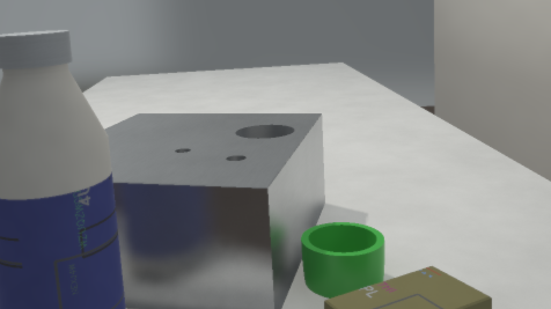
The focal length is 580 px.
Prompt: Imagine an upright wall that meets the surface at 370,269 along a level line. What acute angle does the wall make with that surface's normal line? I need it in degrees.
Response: 88

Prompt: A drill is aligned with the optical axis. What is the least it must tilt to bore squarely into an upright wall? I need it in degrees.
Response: 16

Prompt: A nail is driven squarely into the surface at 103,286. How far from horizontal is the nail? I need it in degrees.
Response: 0

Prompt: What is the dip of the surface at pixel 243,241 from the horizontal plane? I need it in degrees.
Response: 90

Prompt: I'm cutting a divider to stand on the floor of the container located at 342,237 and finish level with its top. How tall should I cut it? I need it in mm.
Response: 20

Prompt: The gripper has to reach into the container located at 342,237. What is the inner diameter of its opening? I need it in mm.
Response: 39

